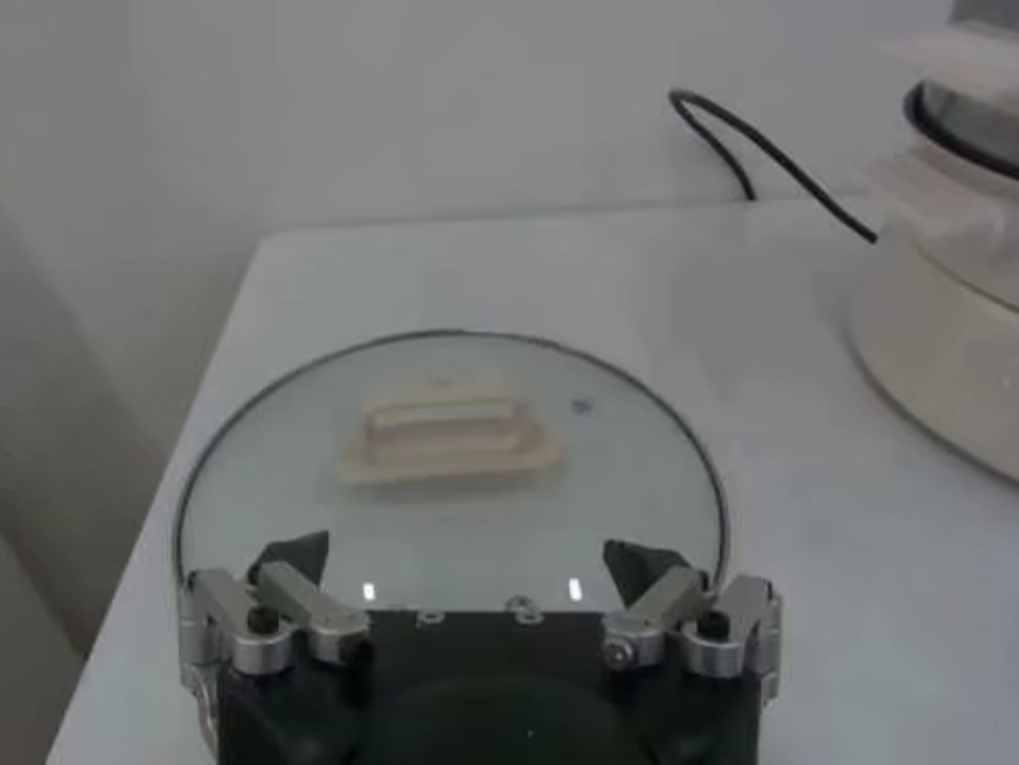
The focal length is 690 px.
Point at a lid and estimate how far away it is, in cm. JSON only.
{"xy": [458, 535], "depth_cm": 33.4}
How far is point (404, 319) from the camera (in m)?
0.50
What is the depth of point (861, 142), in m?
0.60
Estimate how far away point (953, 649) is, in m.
0.28
